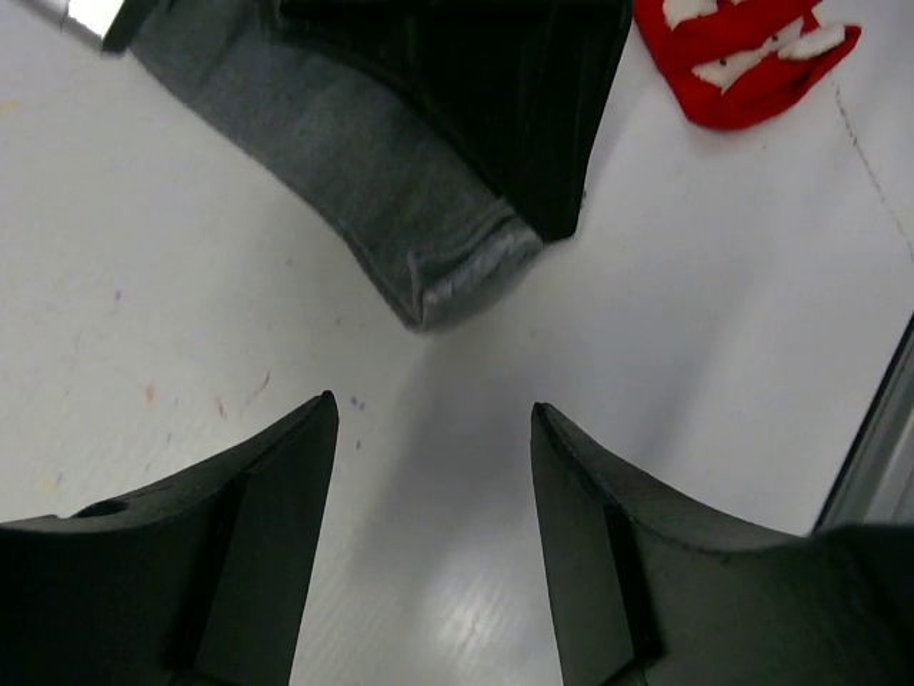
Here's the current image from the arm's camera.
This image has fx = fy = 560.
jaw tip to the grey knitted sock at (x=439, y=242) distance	91 millimeters.
